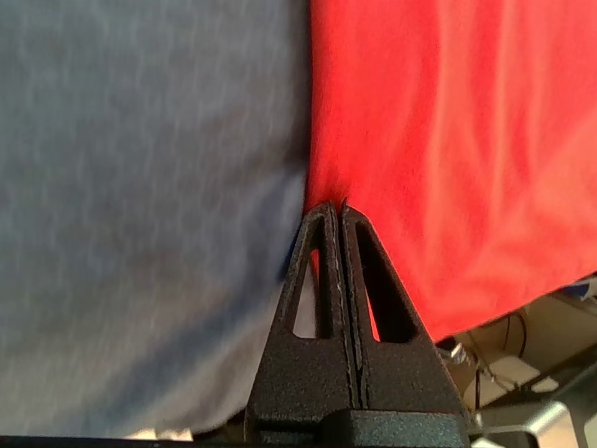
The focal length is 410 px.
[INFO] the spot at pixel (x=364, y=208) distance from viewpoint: 12.4 centimeters
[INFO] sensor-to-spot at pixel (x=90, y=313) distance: 9.2 centimeters
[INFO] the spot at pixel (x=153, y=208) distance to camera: 9.2 centimeters
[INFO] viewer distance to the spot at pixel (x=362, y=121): 11.3 centimeters
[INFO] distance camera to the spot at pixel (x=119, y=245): 9.0 centimeters
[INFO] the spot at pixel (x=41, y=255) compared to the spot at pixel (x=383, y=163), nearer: the spot at pixel (x=41, y=255)
